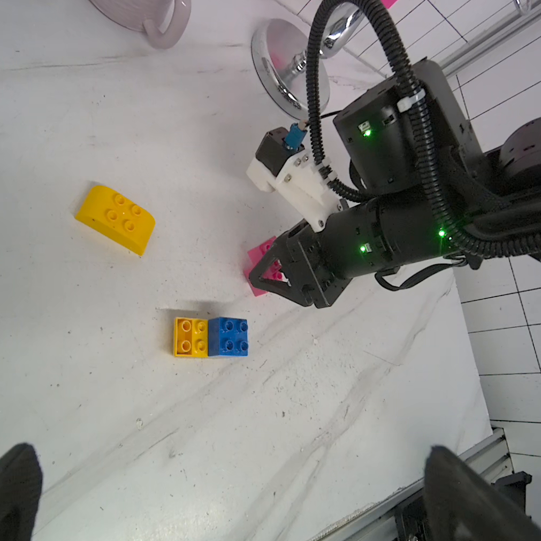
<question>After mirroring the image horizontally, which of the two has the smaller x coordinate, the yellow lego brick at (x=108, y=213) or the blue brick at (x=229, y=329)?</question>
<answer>The blue brick</answer>
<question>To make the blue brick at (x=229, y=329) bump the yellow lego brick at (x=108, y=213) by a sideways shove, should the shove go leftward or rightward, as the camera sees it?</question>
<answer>Leftward</answer>
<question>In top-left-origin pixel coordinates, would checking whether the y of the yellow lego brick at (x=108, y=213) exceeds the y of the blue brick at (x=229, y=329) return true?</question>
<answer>No</answer>
